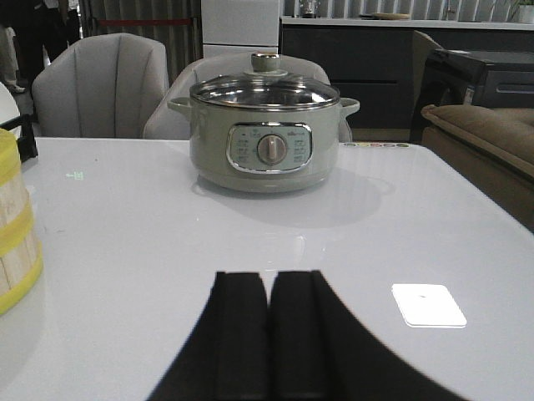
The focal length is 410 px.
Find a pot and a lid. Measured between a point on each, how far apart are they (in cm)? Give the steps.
Pot: pixel (264, 123), depth ≈ 55.9 cm
Lid: pixel (304, 93), depth ≈ 61.9 cm
Gap across the image ≈ 8.2 cm
Depth gap = 61.9 − 55.9 = 6.0 cm
Straight-line distance = √(gap across the image² + depth gap²) = √(8.2² + 6.0²) = 10.2 cm
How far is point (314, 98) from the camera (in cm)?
61.5
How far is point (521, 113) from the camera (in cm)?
163.8
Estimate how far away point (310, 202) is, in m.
0.615
